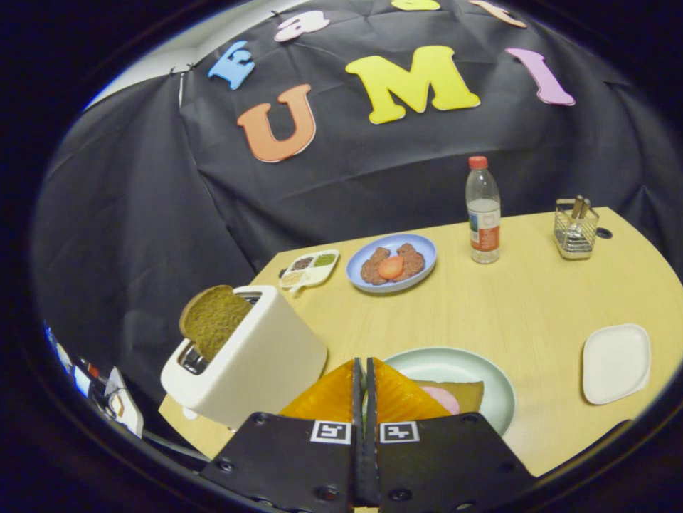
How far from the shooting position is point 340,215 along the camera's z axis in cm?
80.3

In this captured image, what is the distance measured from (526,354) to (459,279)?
0.712ft

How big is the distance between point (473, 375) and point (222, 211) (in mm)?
1021

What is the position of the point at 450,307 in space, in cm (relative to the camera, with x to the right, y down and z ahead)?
(17.9, 9.7, 34.1)

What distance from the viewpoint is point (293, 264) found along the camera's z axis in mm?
677

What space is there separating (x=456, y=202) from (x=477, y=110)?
0.371 metres

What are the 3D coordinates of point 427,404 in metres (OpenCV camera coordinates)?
(0.036, 0.077, 0.077)

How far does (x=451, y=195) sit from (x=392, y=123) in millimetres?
327

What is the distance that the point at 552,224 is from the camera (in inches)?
15.55

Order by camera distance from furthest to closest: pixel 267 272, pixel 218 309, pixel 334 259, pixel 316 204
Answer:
pixel 316 204, pixel 267 272, pixel 334 259, pixel 218 309

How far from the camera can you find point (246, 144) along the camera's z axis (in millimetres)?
740

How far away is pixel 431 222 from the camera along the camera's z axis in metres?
0.725

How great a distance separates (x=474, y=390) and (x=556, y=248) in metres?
0.401

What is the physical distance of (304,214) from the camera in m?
0.835

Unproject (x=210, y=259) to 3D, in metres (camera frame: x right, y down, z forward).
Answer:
(-0.552, 0.012, 0.851)

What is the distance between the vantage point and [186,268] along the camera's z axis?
0.756 meters

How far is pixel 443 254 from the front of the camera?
0.480m

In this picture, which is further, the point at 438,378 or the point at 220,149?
the point at 220,149

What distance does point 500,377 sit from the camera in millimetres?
173

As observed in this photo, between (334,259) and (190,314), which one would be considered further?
(334,259)

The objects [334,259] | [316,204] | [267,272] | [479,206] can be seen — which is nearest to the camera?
[479,206]

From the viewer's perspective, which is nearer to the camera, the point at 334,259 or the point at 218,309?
the point at 218,309

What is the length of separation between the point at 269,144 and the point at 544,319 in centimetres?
95.7
